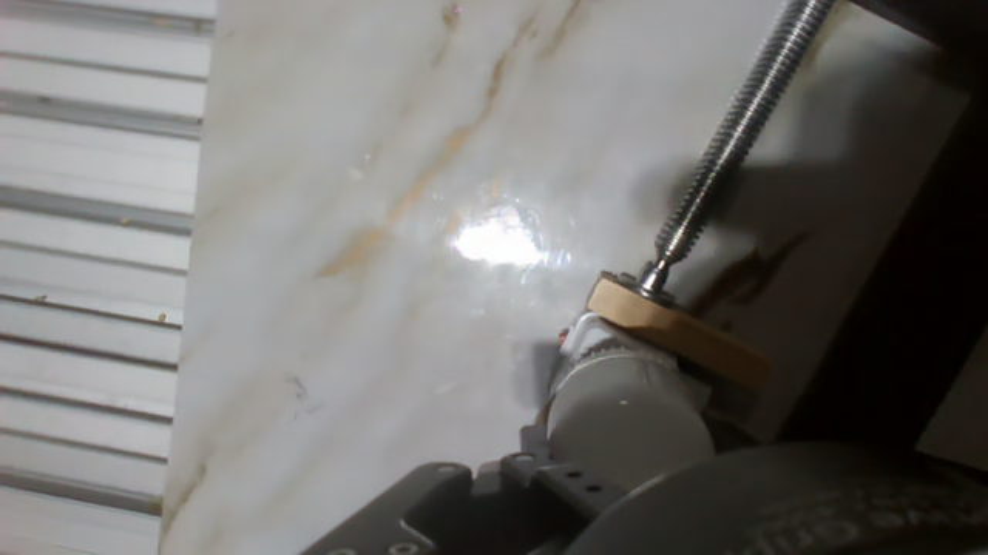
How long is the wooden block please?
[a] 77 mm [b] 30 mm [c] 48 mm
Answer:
a
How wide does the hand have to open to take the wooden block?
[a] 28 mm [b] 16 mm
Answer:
b
